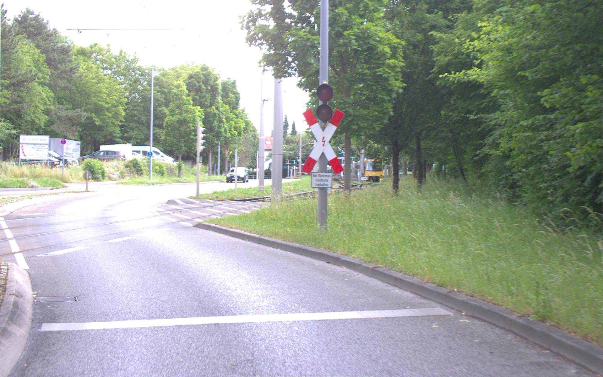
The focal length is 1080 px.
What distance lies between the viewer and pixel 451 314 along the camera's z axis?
10824mm

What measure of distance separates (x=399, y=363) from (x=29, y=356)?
2.96 m

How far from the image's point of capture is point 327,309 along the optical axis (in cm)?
1141

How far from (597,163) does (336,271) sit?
18.1ft

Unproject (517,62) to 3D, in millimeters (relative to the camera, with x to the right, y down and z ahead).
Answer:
(4407, -2439, 21742)

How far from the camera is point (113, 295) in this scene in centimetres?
1273

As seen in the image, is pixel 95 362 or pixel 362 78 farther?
pixel 362 78

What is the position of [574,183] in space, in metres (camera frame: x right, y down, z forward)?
(5.55, -0.02, 21.74)

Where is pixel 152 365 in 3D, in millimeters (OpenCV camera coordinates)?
(-1137, 1387, 8311)

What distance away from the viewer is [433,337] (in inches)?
374

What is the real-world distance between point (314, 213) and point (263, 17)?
667 centimetres

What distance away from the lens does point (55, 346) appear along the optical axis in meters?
9.24

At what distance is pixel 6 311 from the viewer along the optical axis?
1058 centimetres

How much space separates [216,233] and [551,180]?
7.43 metres

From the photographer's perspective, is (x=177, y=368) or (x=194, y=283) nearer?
(x=177, y=368)

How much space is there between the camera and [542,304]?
9.76 meters

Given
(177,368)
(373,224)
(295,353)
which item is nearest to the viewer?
(177,368)

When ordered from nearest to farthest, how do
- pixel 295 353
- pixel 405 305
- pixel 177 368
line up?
pixel 177 368 → pixel 295 353 → pixel 405 305

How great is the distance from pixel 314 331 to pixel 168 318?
1.65m

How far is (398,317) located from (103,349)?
10.3ft

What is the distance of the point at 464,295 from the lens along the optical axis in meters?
11.5

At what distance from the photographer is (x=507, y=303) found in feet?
34.5

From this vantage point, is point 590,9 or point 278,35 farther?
point 278,35
